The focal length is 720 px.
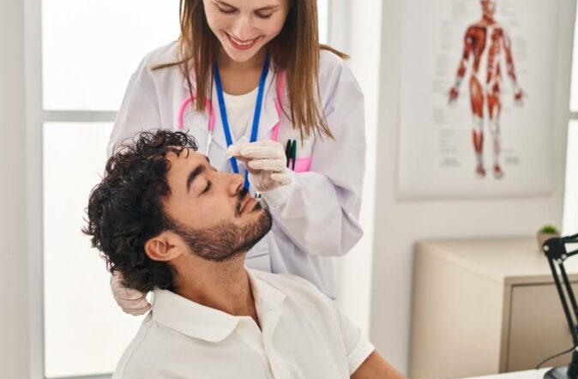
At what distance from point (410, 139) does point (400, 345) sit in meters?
0.72

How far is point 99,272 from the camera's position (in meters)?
2.39

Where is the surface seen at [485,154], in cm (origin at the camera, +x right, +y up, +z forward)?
(68, 12, 253)

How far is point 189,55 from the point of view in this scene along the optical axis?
1.58 m

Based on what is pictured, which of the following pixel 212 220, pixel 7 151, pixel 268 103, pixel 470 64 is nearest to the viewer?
pixel 212 220

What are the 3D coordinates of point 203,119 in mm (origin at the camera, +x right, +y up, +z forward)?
(-187, 153, 1573)

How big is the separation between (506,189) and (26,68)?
166 cm

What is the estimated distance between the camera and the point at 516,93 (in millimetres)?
2542

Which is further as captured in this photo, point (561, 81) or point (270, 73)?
point (561, 81)

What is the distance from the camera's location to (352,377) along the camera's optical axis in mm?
1539

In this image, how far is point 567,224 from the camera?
2.89 m

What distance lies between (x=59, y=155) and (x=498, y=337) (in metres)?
1.45

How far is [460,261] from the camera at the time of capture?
88.6 inches

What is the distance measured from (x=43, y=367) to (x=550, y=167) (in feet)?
6.21

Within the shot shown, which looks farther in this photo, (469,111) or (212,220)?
(469,111)

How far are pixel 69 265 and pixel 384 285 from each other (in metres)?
1.06

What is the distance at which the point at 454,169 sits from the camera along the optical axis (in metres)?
2.50

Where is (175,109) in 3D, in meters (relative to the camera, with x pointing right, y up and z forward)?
(-0.26, 0.18, 1.63)

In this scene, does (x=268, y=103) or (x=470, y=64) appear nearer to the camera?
(x=268, y=103)

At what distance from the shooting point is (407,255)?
2484 millimetres

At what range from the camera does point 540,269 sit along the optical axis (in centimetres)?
216

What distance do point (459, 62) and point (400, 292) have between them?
2.66ft

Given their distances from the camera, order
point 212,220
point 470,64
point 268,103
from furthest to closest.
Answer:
point 470,64
point 268,103
point 212,220
